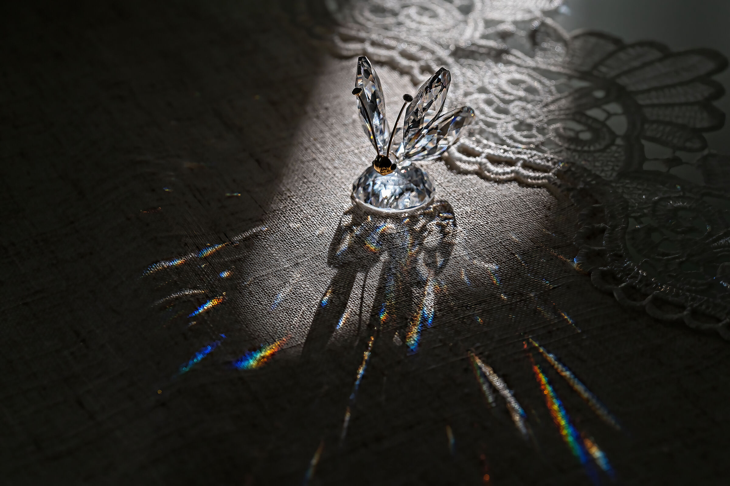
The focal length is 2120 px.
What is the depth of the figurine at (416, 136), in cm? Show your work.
Opposite edges: (366, 56), (366, 207)
Physical size ≈ 4.8 cm
Size in pixels = 207 - 56 = 151 px
Distance from the camera = focal length × physical size / size in pixels = 2120 × 4.8 / 151 = 67.4 cm
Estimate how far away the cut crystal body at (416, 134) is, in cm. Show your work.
Opposite edges: (366, 56), (367, 208)
Physical size ≈ 4.8 cm
Size in pixels = √((367 - 366)² + (208 - 56)²) = 152 px
Distance from the camera = focal length × physical size / size in pixels = 2120 × 4.8 / 152 = 66.9 cm
